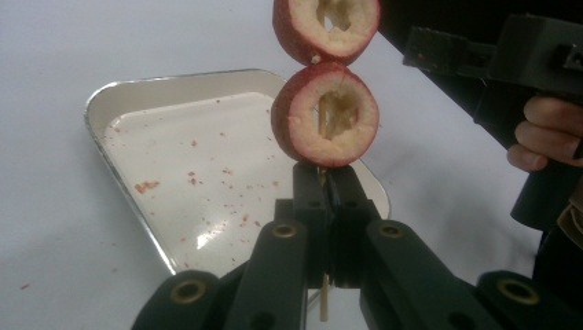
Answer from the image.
| true distance pixel (24, 149) to pixel (66, 83) | 2.0 inches |
| depth order pixel (66, 83) vs pixel (24, 149) - farther | Pixel (66, 83) |
| closest between pixel (224, 249) and pixel (106, 264) | Pixel (106, 264) |
| which nearer pixel (404, 68) vs pixel (193, 248) | Pixel (193, 248) |
| pixel (322, 237) distance from lens | 3.0 inches |
